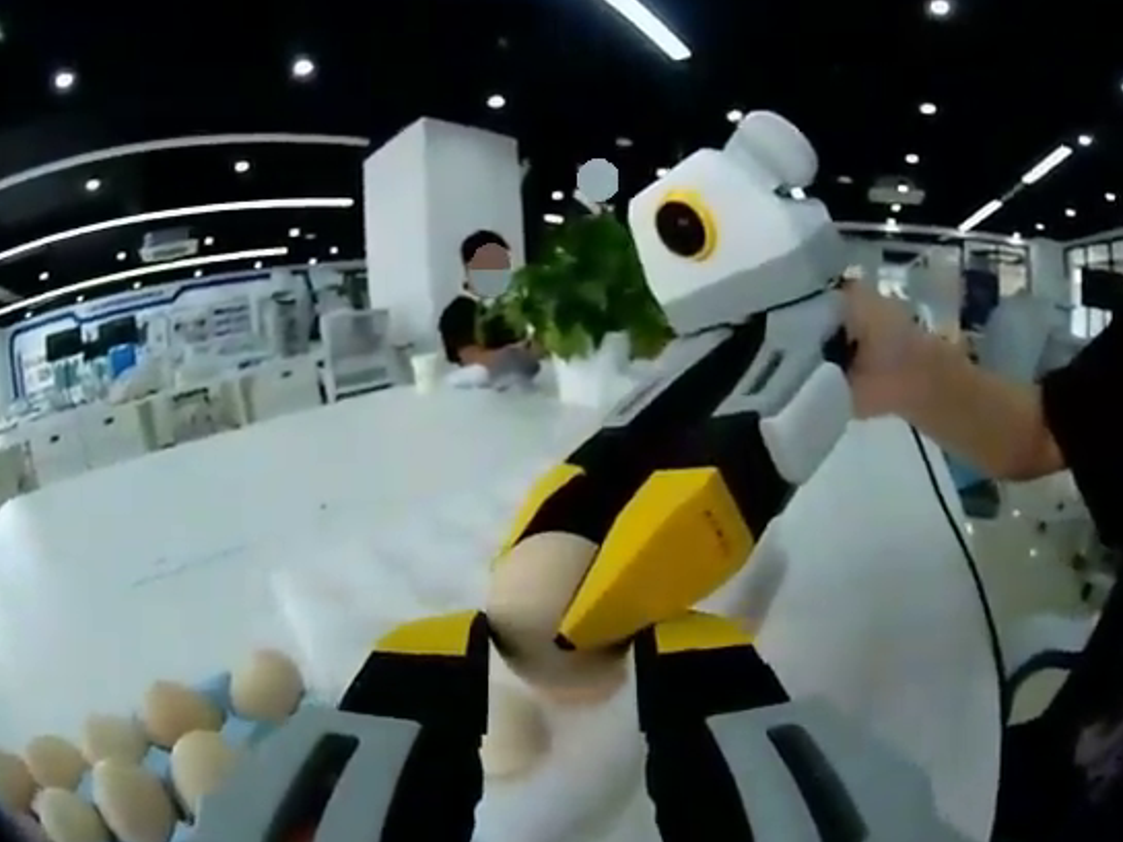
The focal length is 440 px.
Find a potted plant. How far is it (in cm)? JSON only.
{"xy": [584, 301], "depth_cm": 67.0}
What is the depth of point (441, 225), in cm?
313.4
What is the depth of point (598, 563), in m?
0.097
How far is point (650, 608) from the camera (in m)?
0.092
